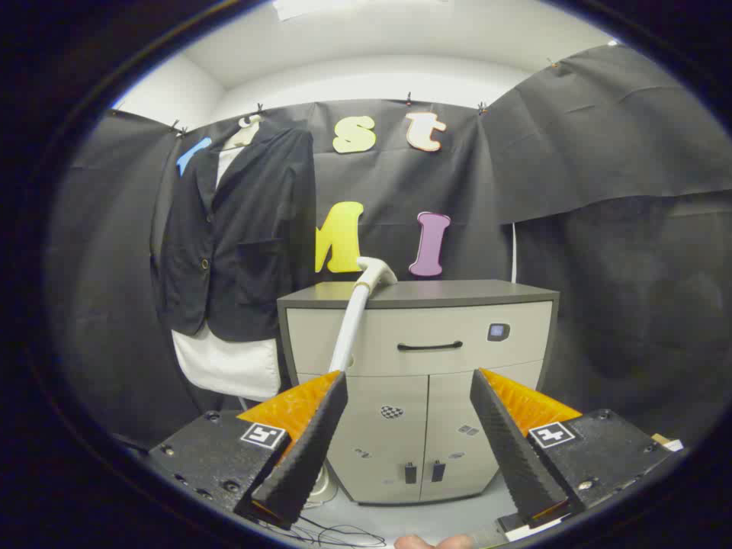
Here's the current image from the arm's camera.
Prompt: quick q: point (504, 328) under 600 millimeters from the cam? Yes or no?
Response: Yes

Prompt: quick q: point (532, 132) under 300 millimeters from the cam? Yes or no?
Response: No

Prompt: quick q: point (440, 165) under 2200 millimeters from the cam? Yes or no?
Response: Yes

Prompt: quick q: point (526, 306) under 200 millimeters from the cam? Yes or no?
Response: No

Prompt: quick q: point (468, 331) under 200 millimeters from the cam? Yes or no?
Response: No

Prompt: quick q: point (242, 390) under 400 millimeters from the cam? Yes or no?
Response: No

